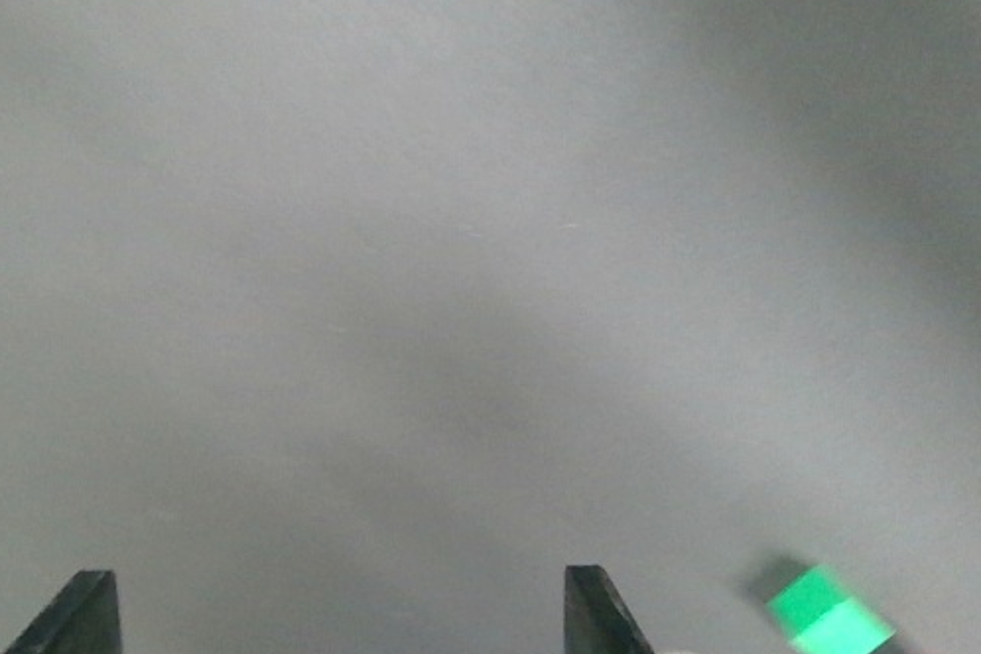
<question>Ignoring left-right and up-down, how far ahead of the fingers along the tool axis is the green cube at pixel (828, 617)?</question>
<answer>~26cm.</answer>
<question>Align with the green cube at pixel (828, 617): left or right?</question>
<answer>Right.</answer>
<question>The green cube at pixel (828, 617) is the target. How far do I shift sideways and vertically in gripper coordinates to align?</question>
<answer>Right: 26cm, down: 13cm.</answer>
